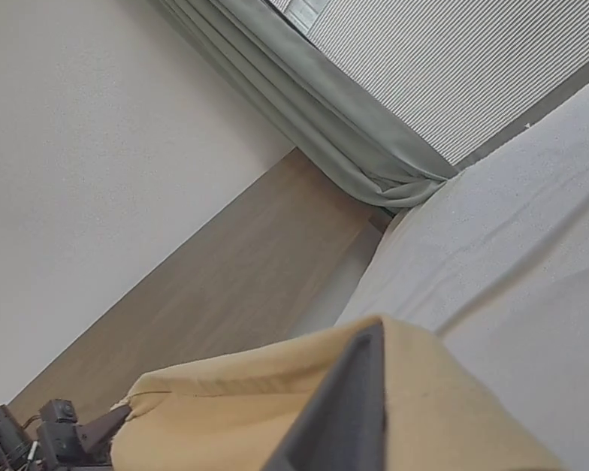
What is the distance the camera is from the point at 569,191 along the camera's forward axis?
57.4 cm

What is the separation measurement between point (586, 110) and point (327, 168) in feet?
2.974

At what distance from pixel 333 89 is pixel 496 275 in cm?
89.4

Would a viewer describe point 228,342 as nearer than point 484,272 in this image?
No

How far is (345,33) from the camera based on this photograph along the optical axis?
1.258 m

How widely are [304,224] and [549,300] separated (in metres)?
0.962

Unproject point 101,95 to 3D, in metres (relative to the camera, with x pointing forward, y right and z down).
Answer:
(1.300, -0.708, -0.451)

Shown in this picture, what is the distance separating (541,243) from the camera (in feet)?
1.838

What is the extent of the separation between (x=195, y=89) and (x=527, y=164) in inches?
48.41

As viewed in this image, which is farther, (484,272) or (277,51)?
(277,51)

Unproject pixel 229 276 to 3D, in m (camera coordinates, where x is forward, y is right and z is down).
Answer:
(1.200, -0.192, 0.121)

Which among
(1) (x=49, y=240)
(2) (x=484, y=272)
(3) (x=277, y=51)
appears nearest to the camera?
(2) (x=484, y=272)

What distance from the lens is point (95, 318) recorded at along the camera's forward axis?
3.433 feet

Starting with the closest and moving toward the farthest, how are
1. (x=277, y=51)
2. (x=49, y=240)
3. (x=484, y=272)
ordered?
(x=484, y=272) < (x=49, y=240) < (x=277, y=51)

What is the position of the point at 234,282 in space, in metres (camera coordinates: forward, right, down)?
(1.198, -0.179, 0.138)

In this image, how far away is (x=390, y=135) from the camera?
1.285 meters

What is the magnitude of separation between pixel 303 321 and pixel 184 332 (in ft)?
1.159

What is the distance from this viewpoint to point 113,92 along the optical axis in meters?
1.322

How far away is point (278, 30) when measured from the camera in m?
1.258

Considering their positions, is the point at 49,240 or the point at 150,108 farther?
the point at 150,108

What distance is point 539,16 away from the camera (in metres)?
0.847

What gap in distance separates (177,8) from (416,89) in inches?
40.07

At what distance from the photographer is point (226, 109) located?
4.876 ft
